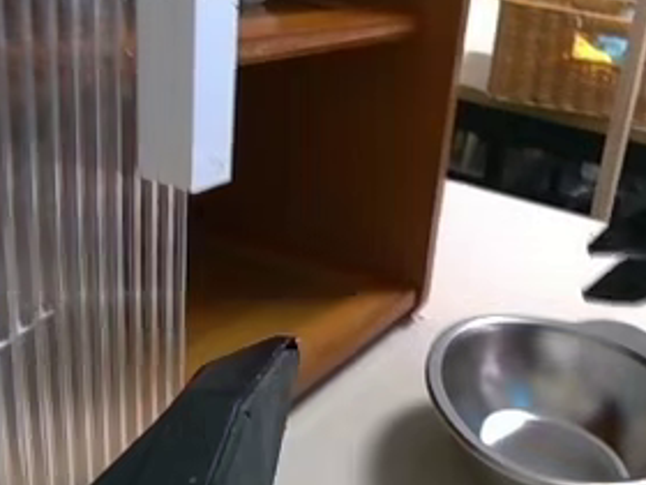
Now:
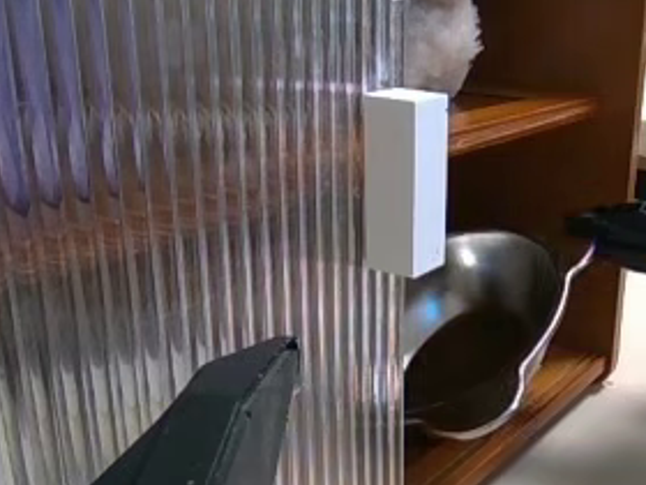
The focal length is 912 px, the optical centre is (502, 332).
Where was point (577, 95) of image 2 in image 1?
[397, 12]
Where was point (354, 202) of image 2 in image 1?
[122, 102]
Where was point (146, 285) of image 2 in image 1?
out of view
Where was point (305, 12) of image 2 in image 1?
out of view
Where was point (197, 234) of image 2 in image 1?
out of view
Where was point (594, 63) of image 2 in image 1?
out of view
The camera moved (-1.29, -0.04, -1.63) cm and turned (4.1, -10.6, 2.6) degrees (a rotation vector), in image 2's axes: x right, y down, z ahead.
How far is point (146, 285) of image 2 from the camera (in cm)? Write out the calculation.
Same point in image 1: out of view, so can't triangulate
Estimated depth ≈ 22.2 cm
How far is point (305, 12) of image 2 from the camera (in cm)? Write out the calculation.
Same point in image 1: out of view, so can't triangulate
Estimated depth ≈ 24.9 cm
